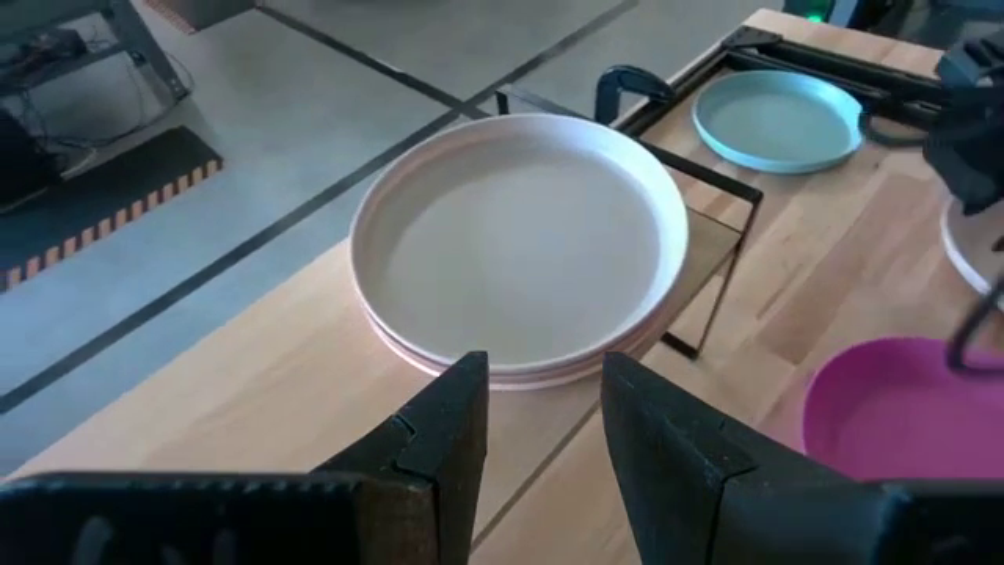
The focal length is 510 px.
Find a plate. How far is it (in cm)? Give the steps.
Pixel: (775, 118)
Endpoints: (695, 122), (857, 122)
Size in the image = 857 - 695 = 162 px
Real size ≈ 17.9 cm
Distance from the camera = focal length · real size / size in the image = 510 · 17.9 / 162 = 56.4 cm
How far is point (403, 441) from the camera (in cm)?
6.6
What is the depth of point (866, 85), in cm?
61.5
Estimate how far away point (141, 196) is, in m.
2.05
